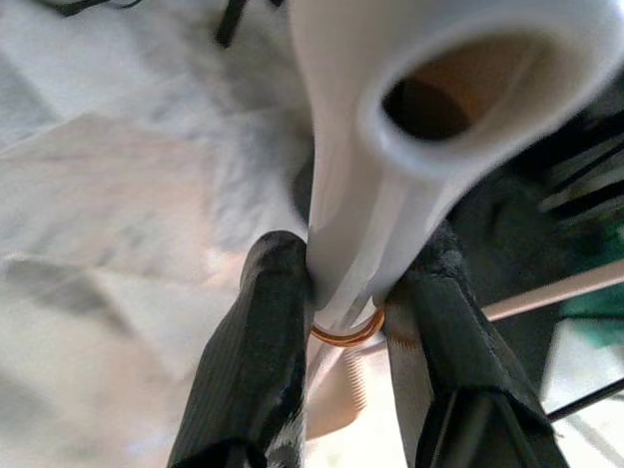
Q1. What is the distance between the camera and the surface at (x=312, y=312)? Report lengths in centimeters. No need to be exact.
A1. Looks like 9 centimeters.

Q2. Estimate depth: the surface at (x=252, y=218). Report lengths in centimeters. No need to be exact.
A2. Depth: 89 centimeters.

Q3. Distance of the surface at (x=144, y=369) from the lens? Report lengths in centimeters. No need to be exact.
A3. Its depth is about 70 centimeters.

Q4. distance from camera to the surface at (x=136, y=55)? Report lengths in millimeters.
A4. The depth is 893 millimeters.

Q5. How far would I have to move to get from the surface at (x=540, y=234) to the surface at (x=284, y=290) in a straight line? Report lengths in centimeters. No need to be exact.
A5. ~104 centimeters

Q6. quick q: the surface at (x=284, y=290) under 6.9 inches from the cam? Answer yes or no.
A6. yes

